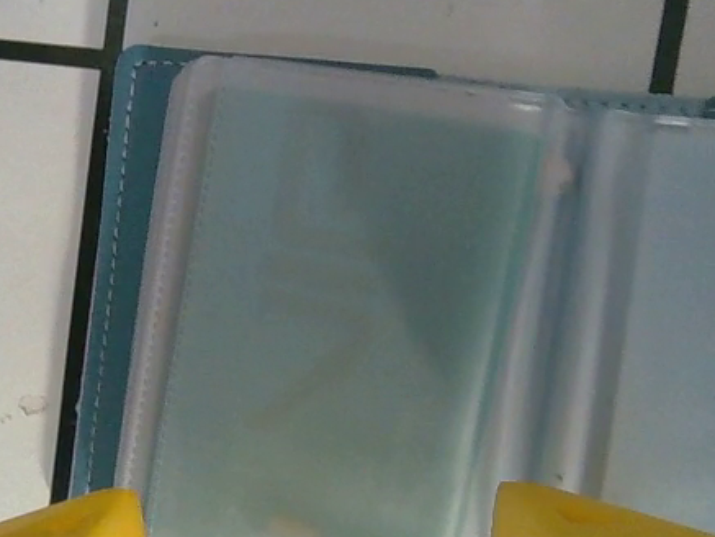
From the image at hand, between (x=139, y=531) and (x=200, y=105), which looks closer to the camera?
(x=139, y=531)

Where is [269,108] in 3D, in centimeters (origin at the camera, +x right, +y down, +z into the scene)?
(-1.5, -2.7, 10.8)

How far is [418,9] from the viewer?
117mm

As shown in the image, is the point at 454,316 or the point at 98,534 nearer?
the point at 98,534

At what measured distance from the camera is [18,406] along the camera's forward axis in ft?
0.411

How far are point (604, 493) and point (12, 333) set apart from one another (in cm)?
11.5

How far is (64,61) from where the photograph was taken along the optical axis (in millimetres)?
123

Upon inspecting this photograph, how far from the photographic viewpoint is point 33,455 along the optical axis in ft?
0.412

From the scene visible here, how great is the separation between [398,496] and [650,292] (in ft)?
0.178

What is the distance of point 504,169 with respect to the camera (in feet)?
0.349

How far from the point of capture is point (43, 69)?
0.123 m

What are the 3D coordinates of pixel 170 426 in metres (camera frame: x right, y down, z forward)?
(-0.034, 0.028, 0.113)

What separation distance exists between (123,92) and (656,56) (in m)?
0.095

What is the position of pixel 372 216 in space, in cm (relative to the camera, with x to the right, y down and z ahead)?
(0.2, -0.8, 10.7)

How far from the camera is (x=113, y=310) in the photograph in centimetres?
12.1

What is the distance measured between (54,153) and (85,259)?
22 millimetres

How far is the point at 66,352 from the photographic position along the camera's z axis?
124 millimetres

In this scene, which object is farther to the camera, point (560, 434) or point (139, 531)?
point (560, 434)

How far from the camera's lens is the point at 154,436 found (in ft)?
0.373

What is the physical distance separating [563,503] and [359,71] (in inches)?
2.85

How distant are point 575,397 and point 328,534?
0.159 feet
